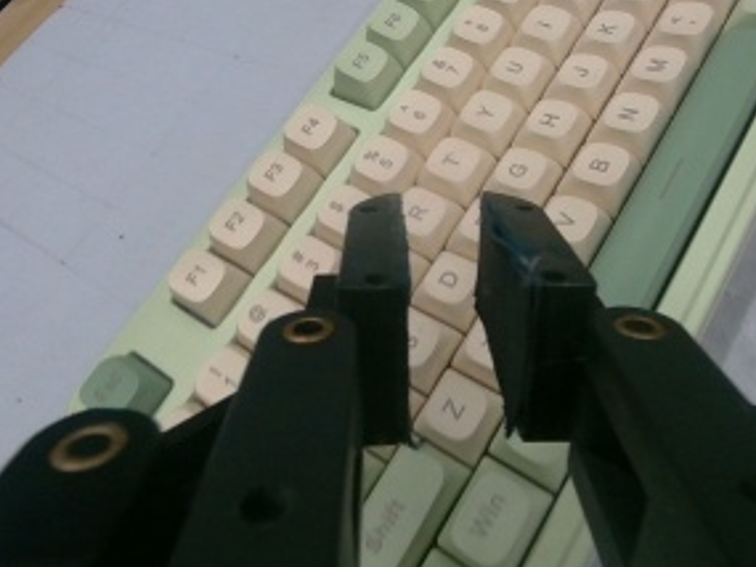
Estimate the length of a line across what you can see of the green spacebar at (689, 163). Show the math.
True size ≈ 1.7 cm
Endpoints: (658, 147), (718, 178)
Apparent size = sqrt((718 - 658)^2 + (178 - 147)^2) = 68 px
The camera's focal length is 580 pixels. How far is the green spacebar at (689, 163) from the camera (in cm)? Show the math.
Distance = focal length * true size / apparent size = 580 * 1.7 / 68 = 14.5 cm
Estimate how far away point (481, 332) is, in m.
0.142
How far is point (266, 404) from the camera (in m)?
0.064
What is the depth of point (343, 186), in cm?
16.7
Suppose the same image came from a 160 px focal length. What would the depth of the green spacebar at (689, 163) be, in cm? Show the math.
Distance = focal length * true size / apparent size = 160 * 1.7 / 68 = 4.0 cm
